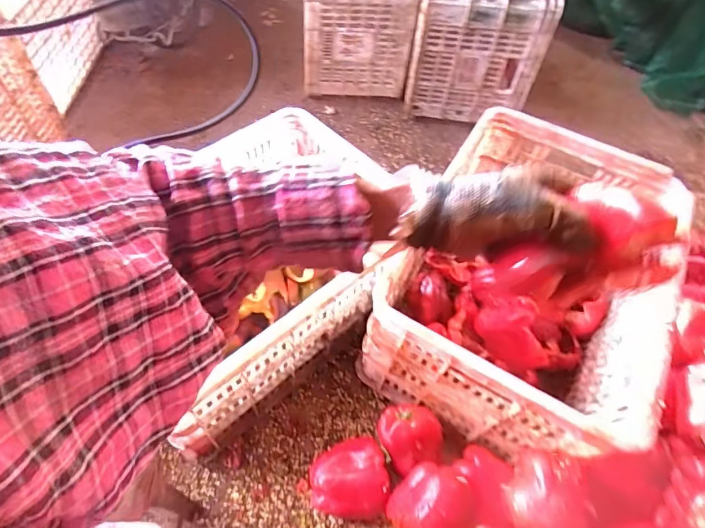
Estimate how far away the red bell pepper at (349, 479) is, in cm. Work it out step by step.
Endpoints: (352, 437), (352, 521)
True span: about 13.3 cm
Span in the image = 521 - 437 = 84 px
Focal length: about 440 px
Distance = focal length * true span / span in the image = 440 * 13.3 / 84 = 69.7 cm
